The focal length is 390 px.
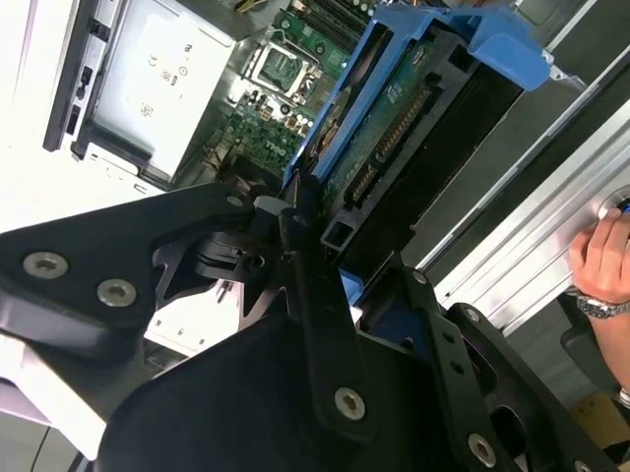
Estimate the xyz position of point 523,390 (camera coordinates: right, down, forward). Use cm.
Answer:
(5.1, 3.8, 9.5)

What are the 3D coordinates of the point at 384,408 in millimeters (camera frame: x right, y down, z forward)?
(13, 33, 73)

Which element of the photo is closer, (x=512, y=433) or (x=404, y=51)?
(x=512, y=433)

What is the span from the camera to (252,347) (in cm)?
7.3

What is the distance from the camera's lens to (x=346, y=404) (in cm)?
6.3

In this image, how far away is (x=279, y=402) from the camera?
2.59 inches

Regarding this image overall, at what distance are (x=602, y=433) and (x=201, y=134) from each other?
8.161ft

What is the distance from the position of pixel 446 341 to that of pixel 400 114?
0.206 ft

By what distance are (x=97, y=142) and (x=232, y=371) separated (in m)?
0.319

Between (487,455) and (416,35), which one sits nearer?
(487,455)

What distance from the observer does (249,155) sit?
1.567 ft

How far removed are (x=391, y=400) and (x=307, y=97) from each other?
40.8cm

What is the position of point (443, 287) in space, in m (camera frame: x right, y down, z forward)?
(0.198, 0.081, 0.592)

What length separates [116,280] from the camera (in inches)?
2.73

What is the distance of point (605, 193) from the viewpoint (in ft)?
1.639

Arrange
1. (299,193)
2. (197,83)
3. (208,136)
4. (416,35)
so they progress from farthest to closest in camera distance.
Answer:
(208,136) → (197,83) → (299,193) → (416,35)

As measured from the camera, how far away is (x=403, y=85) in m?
0.118

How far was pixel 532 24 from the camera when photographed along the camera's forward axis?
0.402m

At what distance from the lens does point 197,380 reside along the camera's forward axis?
2.48 inches

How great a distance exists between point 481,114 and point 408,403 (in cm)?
7.8

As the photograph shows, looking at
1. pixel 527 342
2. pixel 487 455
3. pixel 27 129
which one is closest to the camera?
pixel 487 455

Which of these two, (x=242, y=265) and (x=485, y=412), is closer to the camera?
(x=485, y=412)

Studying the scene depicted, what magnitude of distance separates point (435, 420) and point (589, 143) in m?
0.524
